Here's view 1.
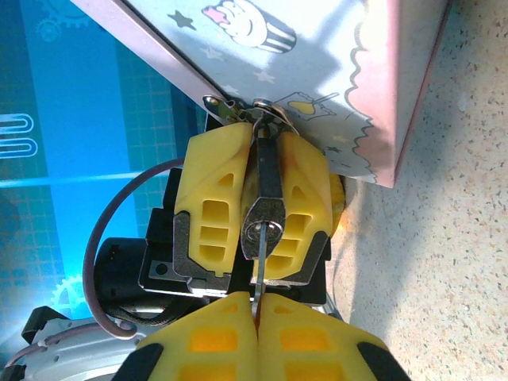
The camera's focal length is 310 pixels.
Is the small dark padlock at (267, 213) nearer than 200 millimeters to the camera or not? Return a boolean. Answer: true
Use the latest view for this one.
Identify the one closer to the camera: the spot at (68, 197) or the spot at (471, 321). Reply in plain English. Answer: That's the spot at (471, 321).
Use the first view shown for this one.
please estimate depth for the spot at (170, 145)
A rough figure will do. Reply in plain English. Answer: Depth: 699 millimeters.
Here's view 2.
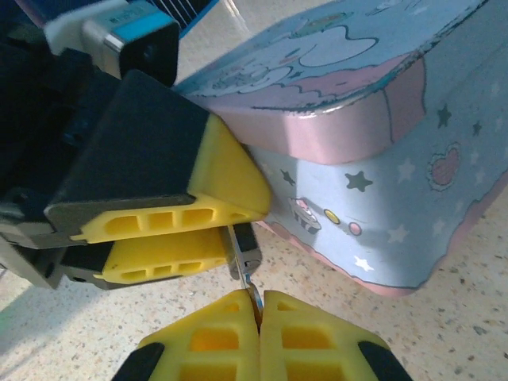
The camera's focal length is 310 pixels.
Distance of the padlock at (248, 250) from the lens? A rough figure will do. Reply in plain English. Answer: Roughly 109 millimeters.
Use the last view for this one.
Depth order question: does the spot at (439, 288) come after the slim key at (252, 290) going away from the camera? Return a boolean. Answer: true
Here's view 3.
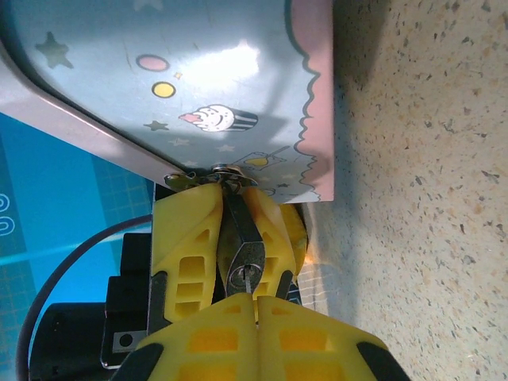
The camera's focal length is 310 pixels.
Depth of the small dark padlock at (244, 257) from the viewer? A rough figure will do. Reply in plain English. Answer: About 107 millimeters.
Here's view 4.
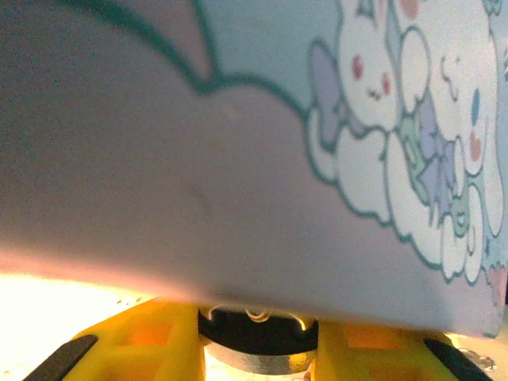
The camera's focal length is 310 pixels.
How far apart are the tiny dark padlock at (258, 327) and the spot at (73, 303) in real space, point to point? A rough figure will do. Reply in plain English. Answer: I'd say 85 millimeters.
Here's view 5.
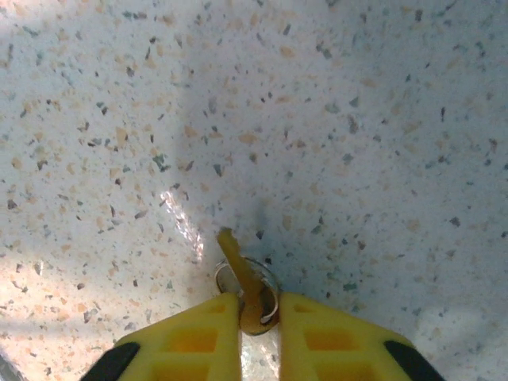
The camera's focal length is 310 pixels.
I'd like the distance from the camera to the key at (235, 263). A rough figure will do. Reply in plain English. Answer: The key at (235, 263) sits about 92 millimeters away.
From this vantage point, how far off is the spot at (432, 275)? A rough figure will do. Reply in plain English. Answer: Close to 89 millimeters.
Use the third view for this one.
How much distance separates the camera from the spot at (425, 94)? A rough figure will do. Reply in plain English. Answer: 120 millimeters from the camera.
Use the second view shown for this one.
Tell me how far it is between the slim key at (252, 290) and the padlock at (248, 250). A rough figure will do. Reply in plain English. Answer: That's roughly 20 millimeters.
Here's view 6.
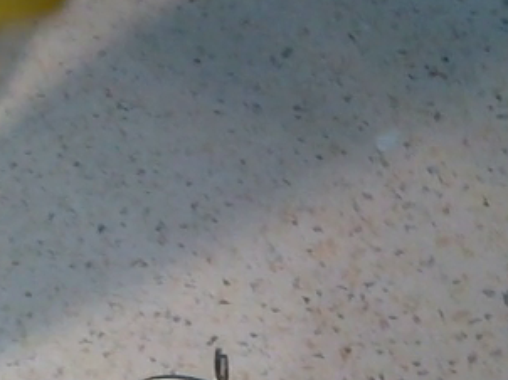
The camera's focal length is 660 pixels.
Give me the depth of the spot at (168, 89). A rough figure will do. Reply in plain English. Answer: About 293 millimeters from the camera.
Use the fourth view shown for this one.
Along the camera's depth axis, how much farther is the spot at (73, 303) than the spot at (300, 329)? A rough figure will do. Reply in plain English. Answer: Estimated 47 millimeters.
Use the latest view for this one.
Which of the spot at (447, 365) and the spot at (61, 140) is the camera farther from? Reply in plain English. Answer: That would be the spot at (61, 140).
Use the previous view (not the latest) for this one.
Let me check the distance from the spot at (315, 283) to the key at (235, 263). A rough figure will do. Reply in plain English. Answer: Around 24 millimeters.
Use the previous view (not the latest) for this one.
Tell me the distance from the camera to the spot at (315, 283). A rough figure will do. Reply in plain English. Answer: Maybe 93 millimeters.
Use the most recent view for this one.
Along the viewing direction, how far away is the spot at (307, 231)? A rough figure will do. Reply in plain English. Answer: 234 millimeters.
